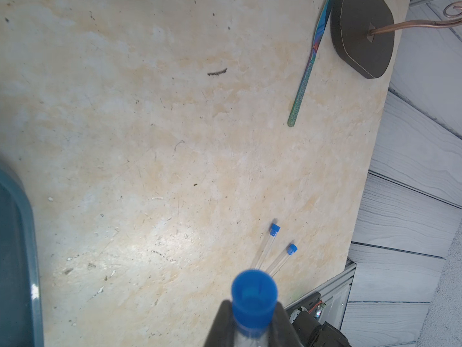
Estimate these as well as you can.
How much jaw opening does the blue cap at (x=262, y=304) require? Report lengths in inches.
~0.6 in
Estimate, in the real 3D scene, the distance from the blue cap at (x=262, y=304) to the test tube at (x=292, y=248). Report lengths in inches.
~16.3 in
